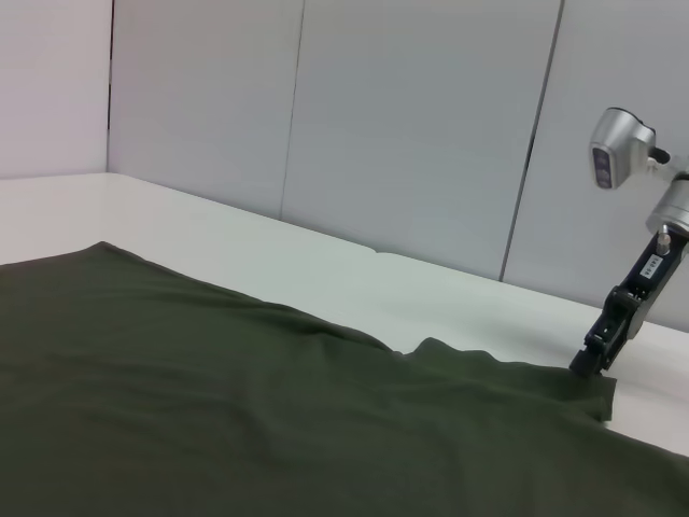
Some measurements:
### the camera and the wall panels at <408, 129> more than 20 inches apart? Yes or no?
Yes.

### Give the 3D distance separating the point at <124, 346> and the wall panels at <408, 129>. Give it in inches. Use a full sentence.
The vector from the point at <124, 346> to the wall panels at <408, 129> has a length of 21.6 inches.

### I'm trying to tell which is farther from the camera, the point at <595, 75> or the point at <415, 362>. Use a full sentence.
Seen from the camera, of the point at <595, 75> and the point at <415, 362> the further one is the point at <595, 75>.

